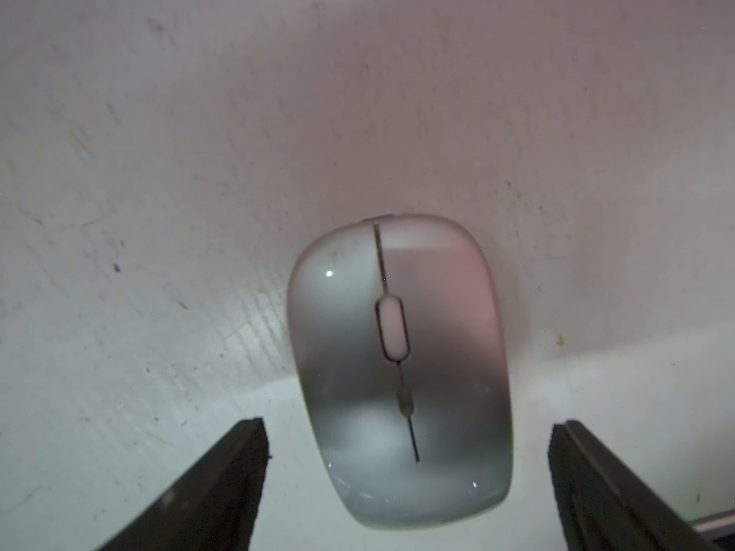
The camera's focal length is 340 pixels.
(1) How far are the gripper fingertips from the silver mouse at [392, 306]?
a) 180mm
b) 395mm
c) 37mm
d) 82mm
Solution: c
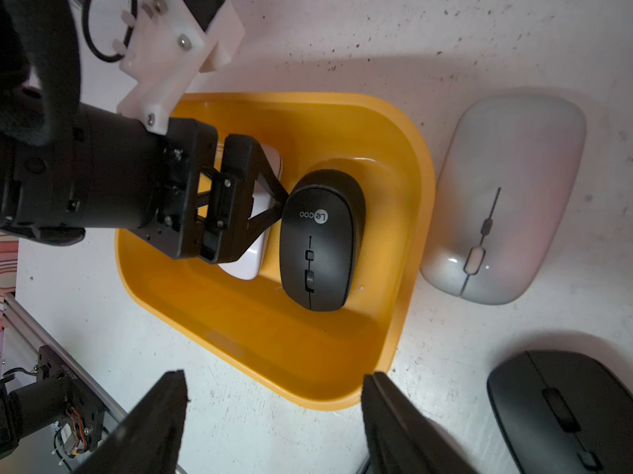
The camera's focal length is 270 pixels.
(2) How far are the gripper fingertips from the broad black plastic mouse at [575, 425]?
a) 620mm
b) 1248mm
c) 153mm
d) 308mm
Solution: c
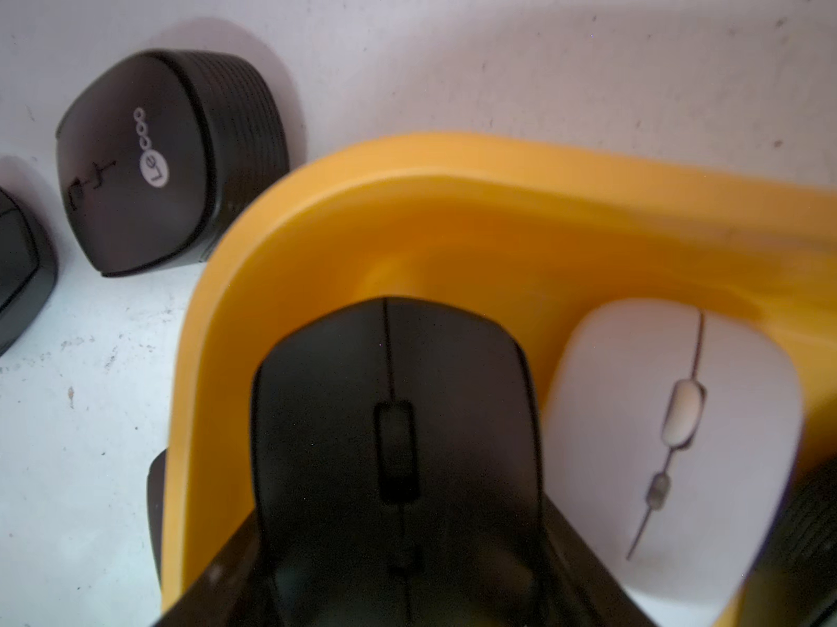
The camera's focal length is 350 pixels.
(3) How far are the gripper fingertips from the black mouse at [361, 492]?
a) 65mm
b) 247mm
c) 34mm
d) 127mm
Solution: c
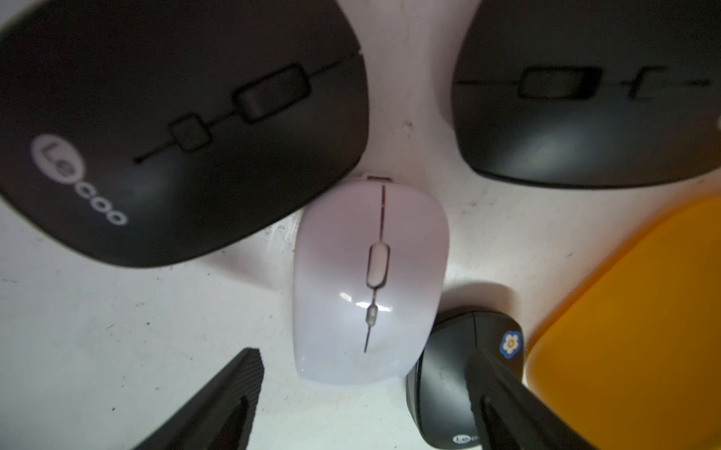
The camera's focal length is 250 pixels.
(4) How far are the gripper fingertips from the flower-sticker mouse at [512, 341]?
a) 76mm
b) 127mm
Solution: a
